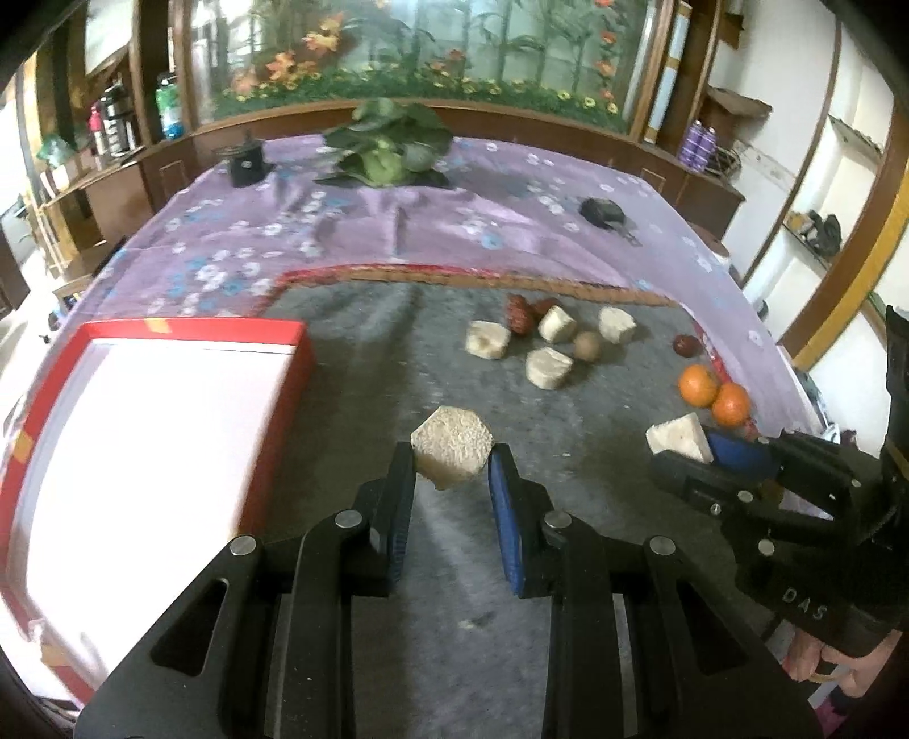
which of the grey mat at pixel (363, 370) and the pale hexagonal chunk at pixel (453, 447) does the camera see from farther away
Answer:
the grey mat
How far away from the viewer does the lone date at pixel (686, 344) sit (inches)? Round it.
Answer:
10 in
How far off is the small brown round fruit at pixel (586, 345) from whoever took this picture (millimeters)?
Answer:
224 mm
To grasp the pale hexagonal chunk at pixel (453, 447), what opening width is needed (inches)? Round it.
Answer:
1 in
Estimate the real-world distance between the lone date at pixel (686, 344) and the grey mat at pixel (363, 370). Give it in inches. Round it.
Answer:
10 in
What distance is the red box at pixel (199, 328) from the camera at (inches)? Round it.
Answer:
8 in
